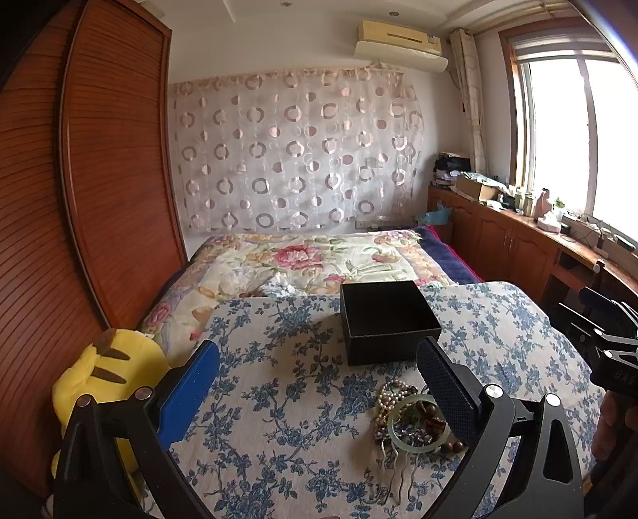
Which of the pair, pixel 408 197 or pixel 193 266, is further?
pixel 408 197

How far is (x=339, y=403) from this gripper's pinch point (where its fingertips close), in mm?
183

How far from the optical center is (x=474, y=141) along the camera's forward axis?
1.623 m

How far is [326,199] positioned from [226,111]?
122.1 centimetres

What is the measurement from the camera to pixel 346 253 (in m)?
1.319

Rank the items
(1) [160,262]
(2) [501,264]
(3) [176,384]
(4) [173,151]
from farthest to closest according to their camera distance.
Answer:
1. (4) [173,151]
2. (2) [501,264]
3. (1) [160,262]
4. (3) [176,384]

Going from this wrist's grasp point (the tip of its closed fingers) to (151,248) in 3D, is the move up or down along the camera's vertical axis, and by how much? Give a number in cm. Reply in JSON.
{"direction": "up", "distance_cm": 14.1}

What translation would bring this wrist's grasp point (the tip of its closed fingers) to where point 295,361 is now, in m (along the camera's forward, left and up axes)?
(0.199, 0.032, -0.091)

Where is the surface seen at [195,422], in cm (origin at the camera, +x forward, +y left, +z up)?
(23.0, 15.0, -18.3)

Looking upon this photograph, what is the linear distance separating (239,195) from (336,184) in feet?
2.862

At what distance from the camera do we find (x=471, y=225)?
5.270 feet

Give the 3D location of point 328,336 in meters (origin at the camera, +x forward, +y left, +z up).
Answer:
(0.371, -0.015, -0.100)

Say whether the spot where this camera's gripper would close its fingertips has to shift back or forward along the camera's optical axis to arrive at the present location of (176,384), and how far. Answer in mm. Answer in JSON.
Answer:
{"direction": "back", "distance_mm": 59}

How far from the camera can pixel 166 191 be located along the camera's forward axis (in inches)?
41.49

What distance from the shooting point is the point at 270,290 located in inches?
36.57

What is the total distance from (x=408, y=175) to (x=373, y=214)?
51.2 centimetres

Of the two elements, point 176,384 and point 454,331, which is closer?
point 176,384

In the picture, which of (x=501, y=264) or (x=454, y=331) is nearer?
(x=454, y=331)

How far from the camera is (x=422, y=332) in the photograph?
288mm

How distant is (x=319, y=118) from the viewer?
5.896 feet

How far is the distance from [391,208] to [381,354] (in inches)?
83.21

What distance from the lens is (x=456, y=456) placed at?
177 mm

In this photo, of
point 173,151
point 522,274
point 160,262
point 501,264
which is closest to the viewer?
point 160,262

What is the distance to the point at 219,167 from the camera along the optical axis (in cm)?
189.3

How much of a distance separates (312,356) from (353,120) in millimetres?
2084

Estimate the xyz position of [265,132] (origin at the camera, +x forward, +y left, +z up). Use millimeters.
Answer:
(1807, 447, 1175)

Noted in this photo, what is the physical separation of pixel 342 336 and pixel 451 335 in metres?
0.182
